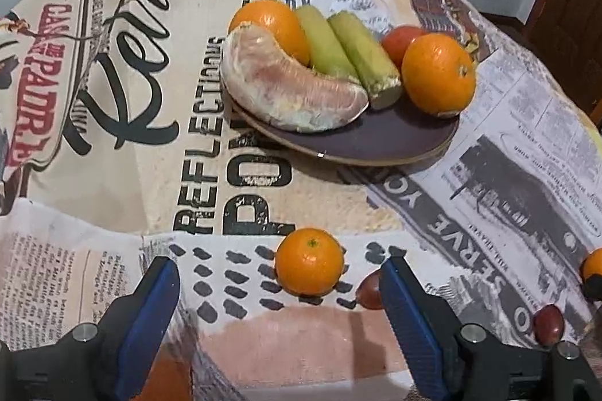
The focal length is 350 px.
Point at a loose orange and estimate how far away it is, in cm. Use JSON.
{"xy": [309, 263], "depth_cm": 15.9}
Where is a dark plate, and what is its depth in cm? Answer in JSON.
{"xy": [371, 144], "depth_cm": 23.6}
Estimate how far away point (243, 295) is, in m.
0.165
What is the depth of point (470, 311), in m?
0.164
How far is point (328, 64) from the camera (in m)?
0.248
